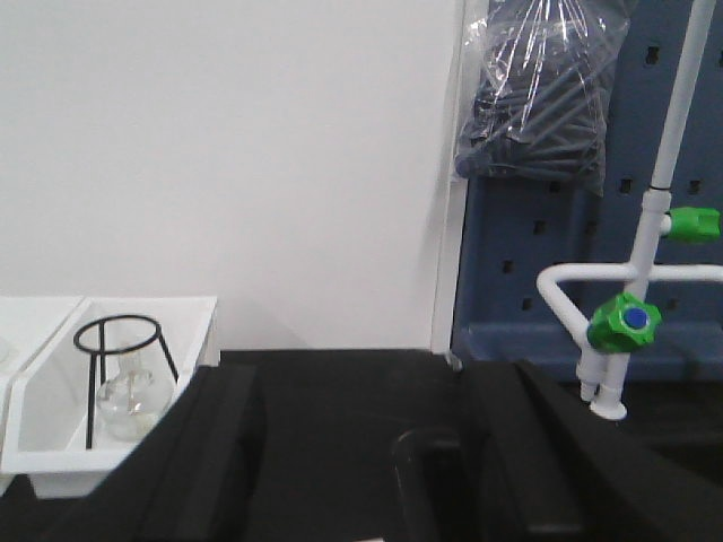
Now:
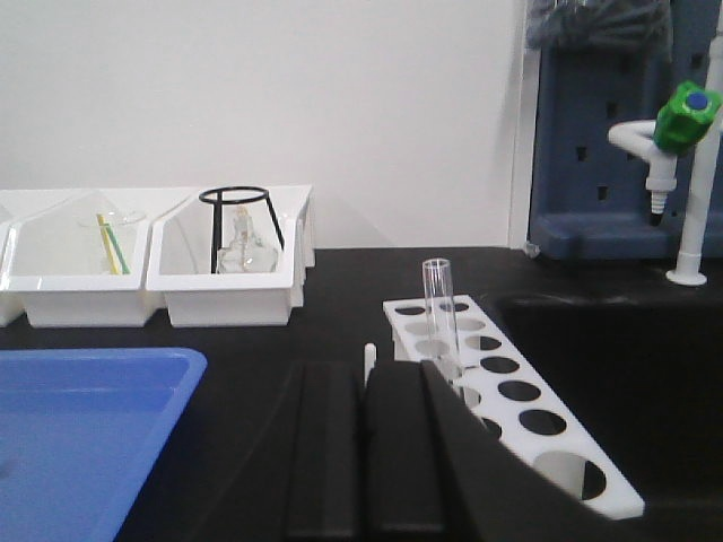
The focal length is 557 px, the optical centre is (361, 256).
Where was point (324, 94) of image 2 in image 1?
[235, 189]
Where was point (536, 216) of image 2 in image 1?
[459, 326]
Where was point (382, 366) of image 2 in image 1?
on the gripper
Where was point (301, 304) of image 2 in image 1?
hidden
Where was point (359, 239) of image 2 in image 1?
[272, 340]
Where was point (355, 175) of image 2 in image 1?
[268, 275]
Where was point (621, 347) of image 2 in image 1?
hidden
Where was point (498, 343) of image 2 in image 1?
out of view
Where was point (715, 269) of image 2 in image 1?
[636, 396]
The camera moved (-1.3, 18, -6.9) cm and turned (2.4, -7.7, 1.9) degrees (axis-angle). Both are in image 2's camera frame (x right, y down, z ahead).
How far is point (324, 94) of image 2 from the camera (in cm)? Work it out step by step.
Same point in image 1: (235, 189)
Lens distortion: small
With the camera's turn undone = (235, 189) rotated by (-2.4, 7.7, -1.9) degrees = (310, 217)
Disparity in y = 217 − 94 = 123 px
Pixels from centre = 217 − 256 = -39 px
Depth = (focal length × move down − pixels from centre × move ahead) / disparity = (557 × 18 − (-39) × (-6.9)) / 123 = (10026 − 269.1) / 123 = 9756.9 / 123 = 79.3 cm
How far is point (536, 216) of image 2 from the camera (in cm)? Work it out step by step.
Same point in image 1: (459, 326)
Lens distortion: small
With the camera's turn undone = (459, 326) rotated by (-2.4, 7.7, -1.9) degrees = (542, 348)
Disparity in y = 348 − 216 = 132 px
Pixels from centre = 348 − 256 = 92 px
Depth = (focal length × move down − pixels from centre × move ahead) / disparity = (557 × 18 − 92 × (-6.9)) / 132 = (10026 − (-634.8)) / 132 = 10660.8 / 132 = 80.8 cm
